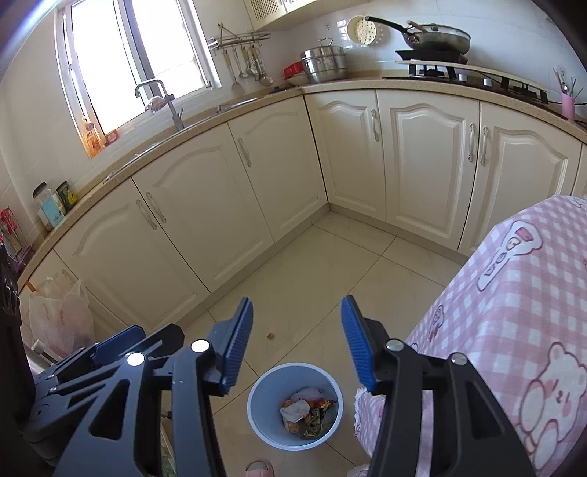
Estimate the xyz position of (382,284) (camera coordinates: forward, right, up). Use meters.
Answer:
(0.962, 0.391, -0.174)

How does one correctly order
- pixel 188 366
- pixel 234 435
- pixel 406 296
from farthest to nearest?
pixel 406 296 → pixel 234 435 → pixel 188 366

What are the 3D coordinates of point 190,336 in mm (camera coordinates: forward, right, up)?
(987, -531, -456)

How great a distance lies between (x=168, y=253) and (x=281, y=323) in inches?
22.31

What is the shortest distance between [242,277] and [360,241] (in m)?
0.663

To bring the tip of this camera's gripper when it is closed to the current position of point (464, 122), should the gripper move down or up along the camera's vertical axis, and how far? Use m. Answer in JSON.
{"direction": "up", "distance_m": 0.448}

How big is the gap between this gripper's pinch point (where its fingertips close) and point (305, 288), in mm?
943

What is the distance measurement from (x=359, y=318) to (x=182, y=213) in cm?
88.0

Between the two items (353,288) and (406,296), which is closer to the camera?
(406,296)

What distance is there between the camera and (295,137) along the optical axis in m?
1.040

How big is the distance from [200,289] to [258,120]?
82.4 centimetres

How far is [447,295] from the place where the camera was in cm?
24.7

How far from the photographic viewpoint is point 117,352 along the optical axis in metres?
0.127

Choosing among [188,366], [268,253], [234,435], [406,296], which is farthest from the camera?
[268,253]

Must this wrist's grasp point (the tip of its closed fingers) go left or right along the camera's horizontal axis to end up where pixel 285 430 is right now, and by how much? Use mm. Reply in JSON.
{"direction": "left", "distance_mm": 35}

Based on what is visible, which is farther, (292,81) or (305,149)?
(292,81)

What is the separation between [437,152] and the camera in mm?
674

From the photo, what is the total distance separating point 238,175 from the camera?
924 millimetres

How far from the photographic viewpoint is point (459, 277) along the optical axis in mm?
236

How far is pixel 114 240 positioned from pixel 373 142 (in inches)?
44.55

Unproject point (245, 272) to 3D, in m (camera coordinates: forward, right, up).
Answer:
(1.176, -0.267, -0.142)

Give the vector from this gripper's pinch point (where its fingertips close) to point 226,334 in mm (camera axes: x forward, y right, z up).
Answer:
(-40, -31, -2)

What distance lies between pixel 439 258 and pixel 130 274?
1.410 meters

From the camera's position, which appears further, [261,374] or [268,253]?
[268,253]

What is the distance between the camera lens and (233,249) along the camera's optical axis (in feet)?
3.479

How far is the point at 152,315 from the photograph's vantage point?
2.850 ft

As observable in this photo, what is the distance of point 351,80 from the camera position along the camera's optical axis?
726mm
